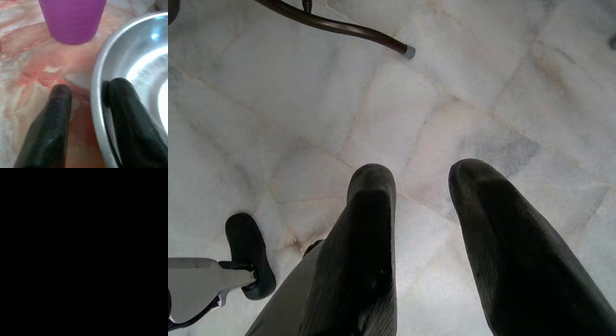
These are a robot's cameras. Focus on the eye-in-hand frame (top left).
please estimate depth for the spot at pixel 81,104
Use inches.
4.6
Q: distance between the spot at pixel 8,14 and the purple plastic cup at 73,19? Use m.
0.113
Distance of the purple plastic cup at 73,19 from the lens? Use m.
0.120
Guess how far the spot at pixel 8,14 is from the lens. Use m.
0.180
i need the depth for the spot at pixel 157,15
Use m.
0.116
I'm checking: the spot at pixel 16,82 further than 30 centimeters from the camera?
No.
